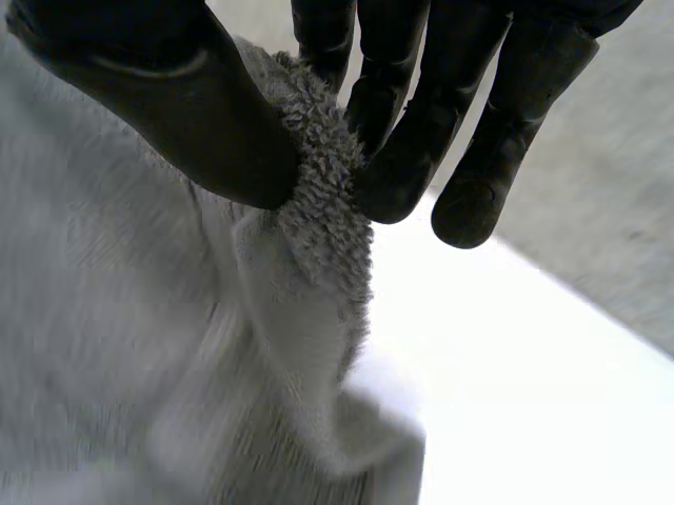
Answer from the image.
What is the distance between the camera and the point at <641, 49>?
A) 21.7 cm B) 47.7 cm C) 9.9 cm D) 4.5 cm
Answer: B) 47.7 cm
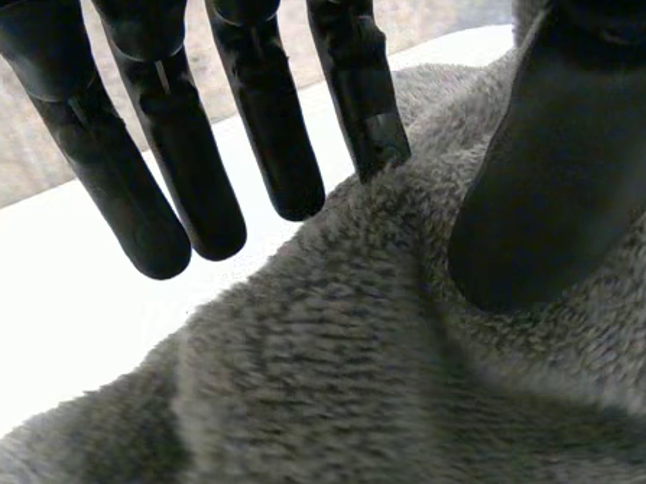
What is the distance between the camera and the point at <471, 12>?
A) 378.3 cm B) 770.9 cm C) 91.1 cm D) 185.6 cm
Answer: C) 91.1 cm
